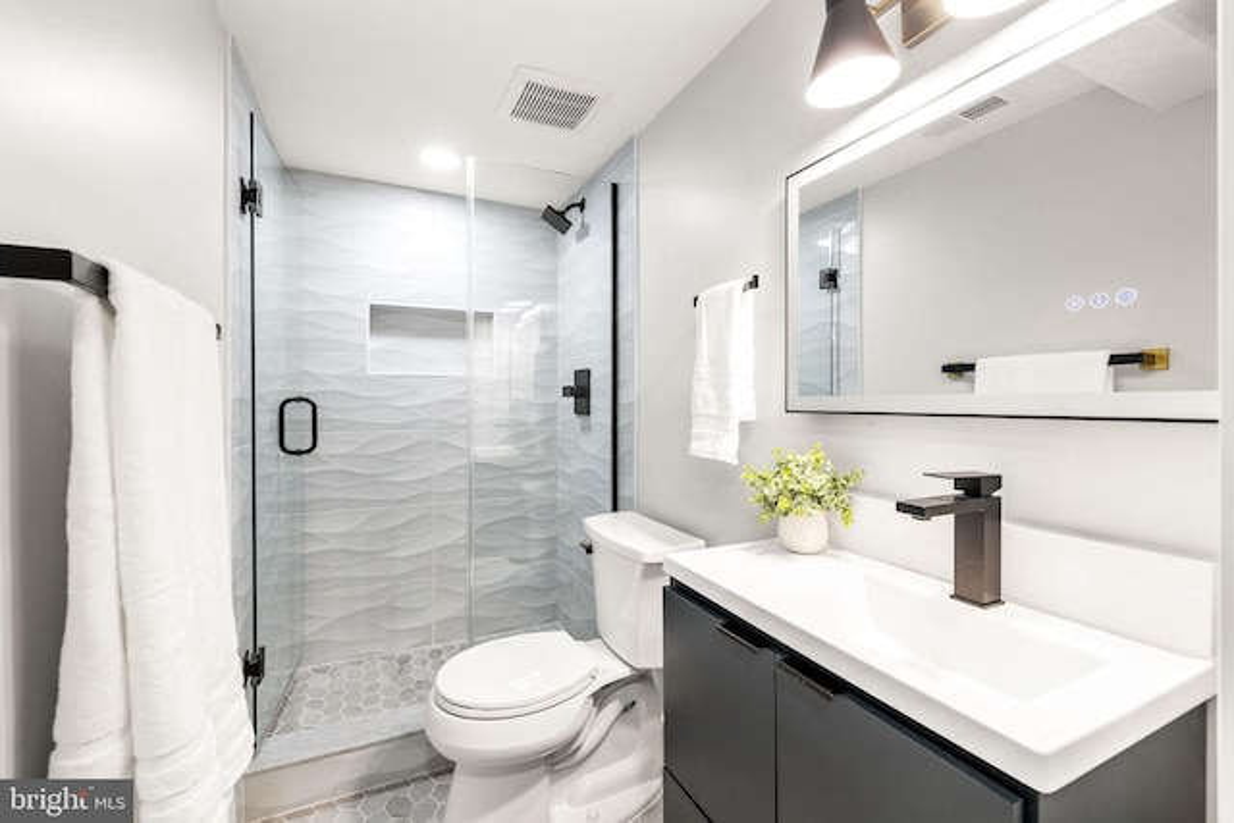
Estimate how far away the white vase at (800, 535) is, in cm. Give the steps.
Edge pixels: (777, 533), (829, 533)
Real span ~ 12.3 cm
Apparent span = 829 - 777 = 52 px
Focal length ~ 540 px
Depth = focal length * real span / apparent span = 540 * 12.3 / 52 = 127.7 cm
